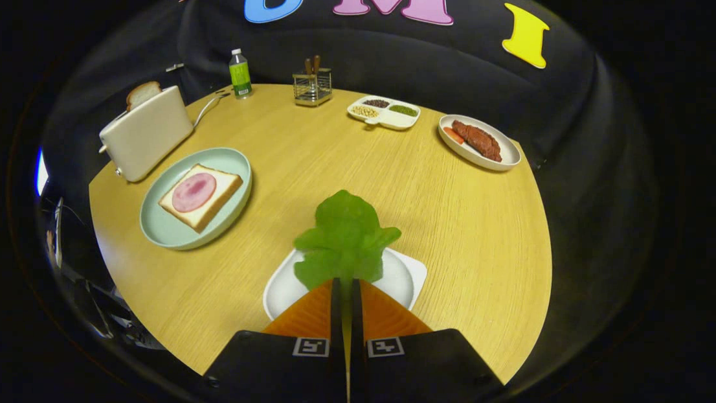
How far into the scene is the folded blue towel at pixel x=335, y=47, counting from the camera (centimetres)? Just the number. no folded blue towel in view
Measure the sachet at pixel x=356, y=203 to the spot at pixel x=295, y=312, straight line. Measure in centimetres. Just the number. no sachet visible
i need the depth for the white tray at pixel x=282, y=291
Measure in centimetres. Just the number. 18
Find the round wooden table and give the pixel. x=447, y=230
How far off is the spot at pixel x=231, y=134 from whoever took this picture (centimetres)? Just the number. 39
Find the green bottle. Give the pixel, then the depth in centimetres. x=240, y=74, 47 cm
